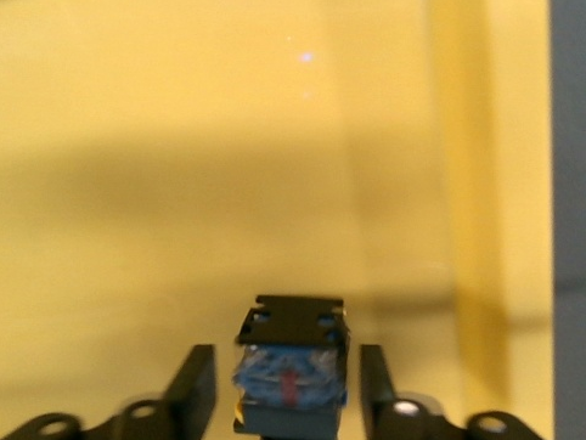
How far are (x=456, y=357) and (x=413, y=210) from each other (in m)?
0.06

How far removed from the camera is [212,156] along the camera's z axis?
0.15 meters

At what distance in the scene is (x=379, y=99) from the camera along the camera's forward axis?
0.469 ft

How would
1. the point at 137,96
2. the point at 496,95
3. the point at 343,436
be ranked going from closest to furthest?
1. the point at 496,95
2. the point at 137,96
3. the point at 343,436

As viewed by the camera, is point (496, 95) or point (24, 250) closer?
point (496, 95)

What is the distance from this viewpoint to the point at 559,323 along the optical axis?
174mm

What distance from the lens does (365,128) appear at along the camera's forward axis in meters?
0.15

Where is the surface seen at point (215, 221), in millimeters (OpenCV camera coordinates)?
(-26, 1, 162)

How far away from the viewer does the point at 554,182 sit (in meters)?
0.15

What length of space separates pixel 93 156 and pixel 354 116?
0.09m

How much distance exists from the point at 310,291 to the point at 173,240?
0.170 feet

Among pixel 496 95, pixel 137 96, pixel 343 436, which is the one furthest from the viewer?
pixel 343 436

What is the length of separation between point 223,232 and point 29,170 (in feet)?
0.22

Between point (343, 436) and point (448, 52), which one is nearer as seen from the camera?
point (448, 52)

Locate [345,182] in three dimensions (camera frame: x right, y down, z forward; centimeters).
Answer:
(1.7, -1.2, 15.4)

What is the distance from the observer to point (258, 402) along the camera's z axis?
0.15m

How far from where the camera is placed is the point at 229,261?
16.7cm

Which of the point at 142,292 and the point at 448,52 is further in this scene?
the point at 142,292

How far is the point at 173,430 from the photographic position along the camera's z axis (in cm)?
12.1

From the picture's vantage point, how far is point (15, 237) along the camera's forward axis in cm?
16.8

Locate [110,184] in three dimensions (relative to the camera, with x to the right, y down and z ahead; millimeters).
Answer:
(-61, -12, 158)

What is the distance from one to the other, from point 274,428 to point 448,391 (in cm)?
7.3
